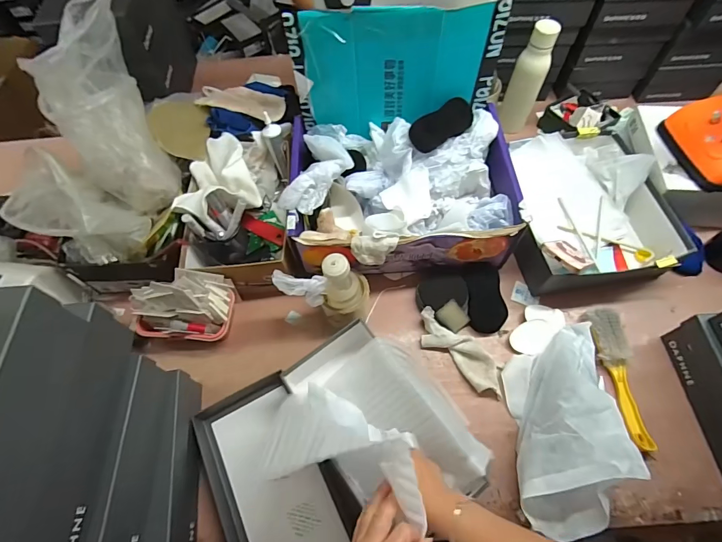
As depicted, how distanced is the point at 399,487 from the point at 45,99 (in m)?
0.745

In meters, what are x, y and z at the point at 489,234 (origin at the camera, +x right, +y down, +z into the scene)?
(0.211, -0.061, 0.636)

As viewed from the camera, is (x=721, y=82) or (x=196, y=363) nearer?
(x=196, y=363)

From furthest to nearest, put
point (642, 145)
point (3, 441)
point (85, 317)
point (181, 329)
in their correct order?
1. point (642, 145)
2. point (181, 329)
3. point (85, 317)
4. point (3, 441)

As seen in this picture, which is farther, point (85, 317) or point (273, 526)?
point (273, 526)

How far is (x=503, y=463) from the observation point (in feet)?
1.935

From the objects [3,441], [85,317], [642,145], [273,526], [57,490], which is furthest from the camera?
[642,145]

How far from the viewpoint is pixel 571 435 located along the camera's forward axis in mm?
503

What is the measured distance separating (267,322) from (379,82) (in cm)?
48.9

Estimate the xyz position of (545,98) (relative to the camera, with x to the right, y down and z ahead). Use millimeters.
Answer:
(462, -432, 965)

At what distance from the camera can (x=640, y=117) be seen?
0.781m

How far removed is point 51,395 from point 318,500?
15.39 inches

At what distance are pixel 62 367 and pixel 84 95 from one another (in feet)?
1.532

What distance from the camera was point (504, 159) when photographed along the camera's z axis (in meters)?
0.702

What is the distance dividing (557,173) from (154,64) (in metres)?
0.899

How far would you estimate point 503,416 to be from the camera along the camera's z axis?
2.074ft

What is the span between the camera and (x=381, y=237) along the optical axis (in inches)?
25.14

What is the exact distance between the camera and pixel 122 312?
75.5 cm

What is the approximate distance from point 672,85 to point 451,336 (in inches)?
32.53

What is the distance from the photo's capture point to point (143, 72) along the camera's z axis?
79.6cm

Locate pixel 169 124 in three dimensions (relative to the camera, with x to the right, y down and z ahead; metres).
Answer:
(-0.392, -0.299, 0.788)

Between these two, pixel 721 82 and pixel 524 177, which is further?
pixel 721 82

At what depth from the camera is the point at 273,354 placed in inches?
27.94
